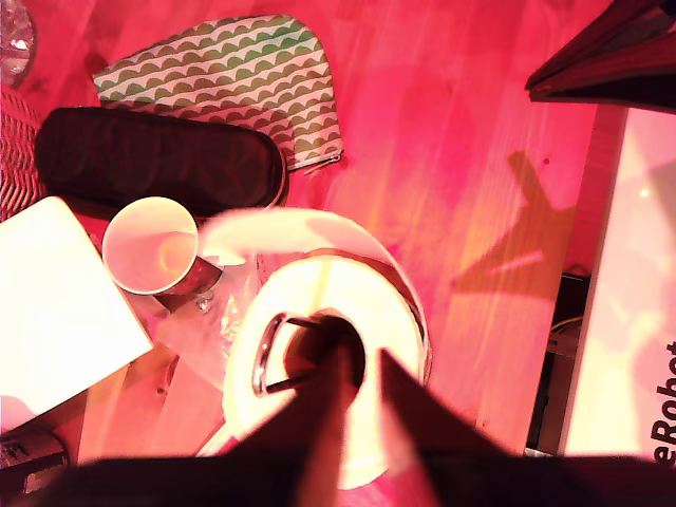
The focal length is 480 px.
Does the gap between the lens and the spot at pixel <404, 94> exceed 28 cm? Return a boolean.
true

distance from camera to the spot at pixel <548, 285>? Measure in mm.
417 mm.

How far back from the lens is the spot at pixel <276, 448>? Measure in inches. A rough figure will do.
Depth: 3 in.

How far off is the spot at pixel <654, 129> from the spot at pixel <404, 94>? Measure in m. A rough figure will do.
Around 0.23 m, point to point.

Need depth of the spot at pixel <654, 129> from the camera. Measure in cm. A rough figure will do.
About 43 cm.

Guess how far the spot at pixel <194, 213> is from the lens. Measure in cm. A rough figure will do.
Close to 44 cm.

